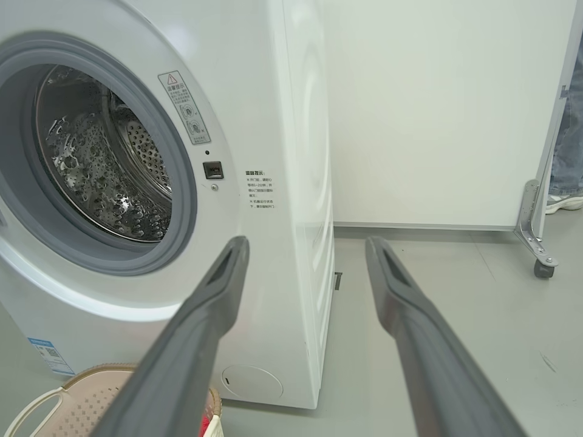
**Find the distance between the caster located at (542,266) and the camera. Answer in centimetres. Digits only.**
77.8

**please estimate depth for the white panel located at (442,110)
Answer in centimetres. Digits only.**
79.3

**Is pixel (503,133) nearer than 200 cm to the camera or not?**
yes

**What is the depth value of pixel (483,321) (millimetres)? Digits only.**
680

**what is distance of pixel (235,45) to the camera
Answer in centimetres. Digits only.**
27.4

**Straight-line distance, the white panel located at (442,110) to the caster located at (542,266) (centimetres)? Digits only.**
50.3

